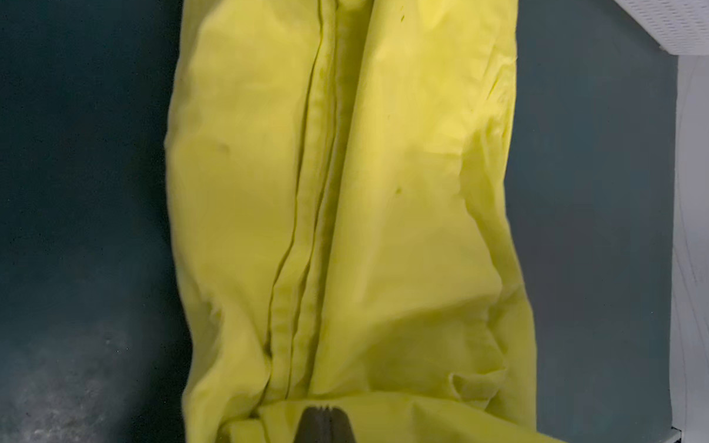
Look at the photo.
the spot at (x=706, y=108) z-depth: 65.5 cm.
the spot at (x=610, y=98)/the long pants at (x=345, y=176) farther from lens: The spot at (x=610, y=98).
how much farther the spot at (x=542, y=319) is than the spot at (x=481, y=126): 14.8 cm.
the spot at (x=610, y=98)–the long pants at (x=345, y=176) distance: 43.3 cm.
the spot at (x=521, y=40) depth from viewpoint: 35.6 cm.
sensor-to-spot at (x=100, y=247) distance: 15.8 cm.
